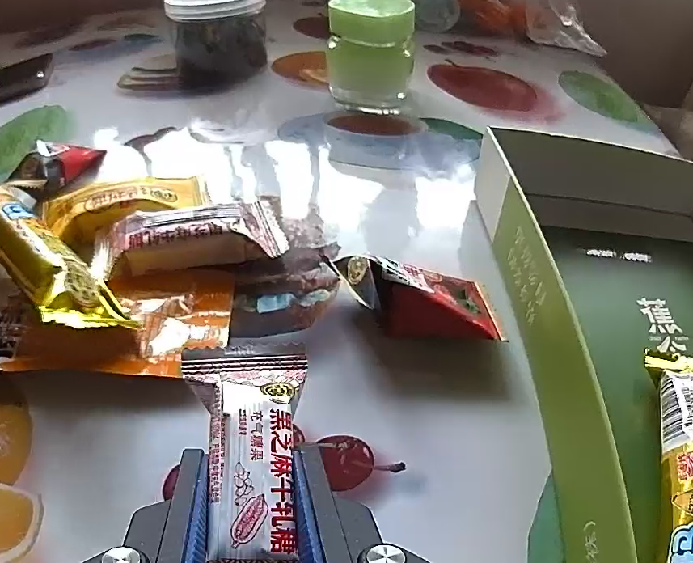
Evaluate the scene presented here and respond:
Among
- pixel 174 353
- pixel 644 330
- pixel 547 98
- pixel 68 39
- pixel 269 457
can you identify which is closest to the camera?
pixel 269 457

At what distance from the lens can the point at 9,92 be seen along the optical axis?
316 mm

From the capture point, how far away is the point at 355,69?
0.280 metres

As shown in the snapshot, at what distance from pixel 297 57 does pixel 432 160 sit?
0.165m

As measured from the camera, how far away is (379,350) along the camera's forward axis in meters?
0.168

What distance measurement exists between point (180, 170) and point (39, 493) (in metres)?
0.171

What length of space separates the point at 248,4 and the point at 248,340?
241 mm

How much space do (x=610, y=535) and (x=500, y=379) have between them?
0.070 m

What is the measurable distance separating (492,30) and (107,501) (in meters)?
0.487

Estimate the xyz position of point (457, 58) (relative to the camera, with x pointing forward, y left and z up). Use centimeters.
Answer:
(37.6, -9.8, 18.3)

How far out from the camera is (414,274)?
0.573ft

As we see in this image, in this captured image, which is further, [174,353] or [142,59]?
[142,59]

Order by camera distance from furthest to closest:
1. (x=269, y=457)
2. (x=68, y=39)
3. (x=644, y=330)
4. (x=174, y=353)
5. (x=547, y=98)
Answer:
(x=68, y=39) → (x=547, y=98) → (x=644, y=330) → (x=174, y=353) → (x=269, y=457)

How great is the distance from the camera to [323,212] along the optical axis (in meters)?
0.219

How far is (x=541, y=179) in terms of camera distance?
227 mm

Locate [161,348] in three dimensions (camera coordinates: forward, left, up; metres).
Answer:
(0.156, 0.061, -0.022)

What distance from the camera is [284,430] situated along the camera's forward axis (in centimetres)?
11.3

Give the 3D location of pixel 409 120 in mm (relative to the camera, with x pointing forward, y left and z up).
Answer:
(287, -40, 96)

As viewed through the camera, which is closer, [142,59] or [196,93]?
[196,93]

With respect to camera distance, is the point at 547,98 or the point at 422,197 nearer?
the point at 422,197

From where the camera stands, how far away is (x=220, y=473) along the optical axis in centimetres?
10.2

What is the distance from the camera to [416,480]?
5.40 inches

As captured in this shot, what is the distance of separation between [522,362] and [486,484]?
4.9 cm
